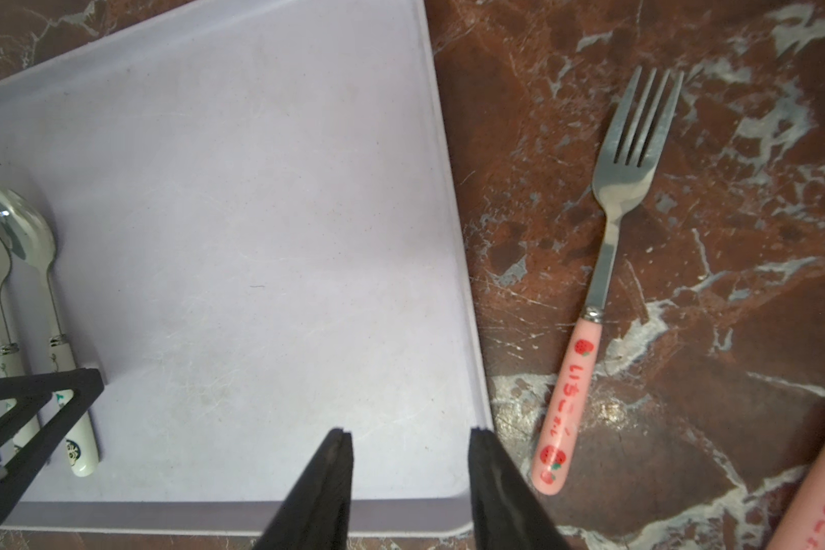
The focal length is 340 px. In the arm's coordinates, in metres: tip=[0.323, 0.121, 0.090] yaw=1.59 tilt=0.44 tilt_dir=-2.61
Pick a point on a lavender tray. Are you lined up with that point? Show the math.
Lavender tray: pixel (247, 204)
Going straight down, the gripper lands at: (449, 339)
Error right in the image: about -0.113 m
Error up in the image: about 0.063 m
Image right, in the arm's axes = (cos(yaw), sin(yaw)) = (cos(1.59), sin(1.59)) = (-0.019, 1.000)
Image up, in the arm's axes = (-sin(yaw), cos(yaw)) = (-1.000, -0.019)
Move = error right * image right + error up * image up = -0.113 * (-0.019, 1.000) + 0.063 * (-1.000, -0.019) = (-0.061, -0.114) m
Target = tip + move = (0.323, 0.121) + (-0.061, -0.114) = (0.262, 0.007) m
Length of the move = sqrt((-0.061)^2 + (-0.114)^2) = 0.129 m
Lined up (within 0.02 m)? 0.129 >= 0.02, so no
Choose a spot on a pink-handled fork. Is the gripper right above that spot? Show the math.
Pink-handled fork: pixel (624, 187)
Going straight down, the gripper lands at: (449, 339)
Error right in the image: about 0.076 m
Error up in the image: about 0.071 m
Image right, in the arm's axes = (cos(yaw), sin(yaw)) = (cos(1.59), sin(1.59)) = (-0.019, 1.000)
Image up, in the arm's axes = (-sin(yaw), cos(yaw)) = (-1.000, -0.019)
Move = error right * image right + error up * image up = 0.076 * (-0.019, 1.000) + 0.071 * (-1.000, -0.019) = (-0.072, 0.075) m
Target = tip + move = (0.323, 0.121) + (-0.072, 0.075) = (0.251, 0.196) m
Length of the move = sqrt((-0.072)^2 + 0.075^2) = 0.104 m
Lined up (within 0.02 m)? 0.104 >= 0.02, so no
